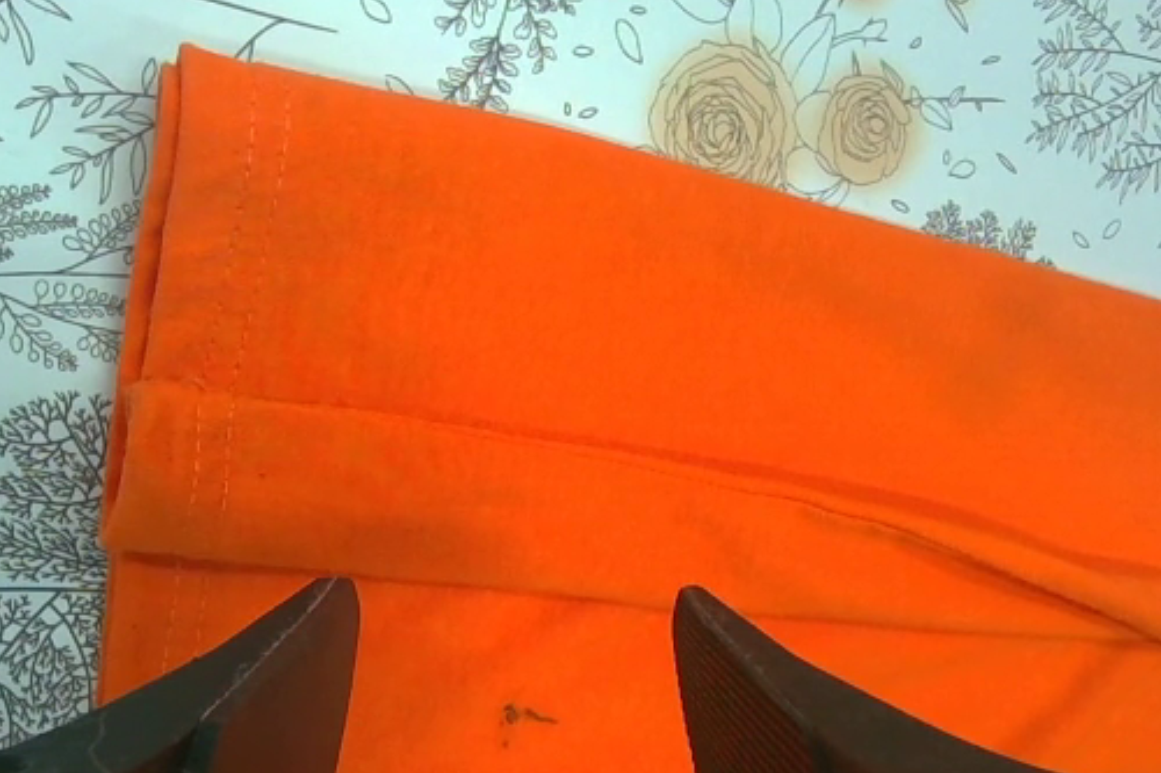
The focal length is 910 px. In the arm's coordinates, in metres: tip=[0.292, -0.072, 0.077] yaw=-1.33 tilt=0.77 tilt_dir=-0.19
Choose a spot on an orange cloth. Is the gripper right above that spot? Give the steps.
Orange cloth: pixel (500, 370)
Spot straight below the gripper: (414, 529)
Offset right in the image ≈ 0.020 m
Offset up in the image ≈ 0.034 m
Image right, in the arm's axes = (cos(yaw), sin(yaw)) = (cos(-1.33), sin(-1.33)) = (0.238, -0.971)
Image up, in the arm's axes = (-sin(yaw), cos(yaw)) = (0.971, 0.238)
Move = offset right · image right + offset up · image up = 0.020 · (0.238, -0.971) + 0.034 · (0.971, 0.238) = (0.038, -0.011) m
Target = tip + move = (0.292, -0.072) + (0.038, -0.011) = (0.330, -0.083) m
Distance to move = √(0.038² + (-0.011)²) = 0.040 m
Lined up (within 0.02 m)? 0.040 ≥ 0.02, so no
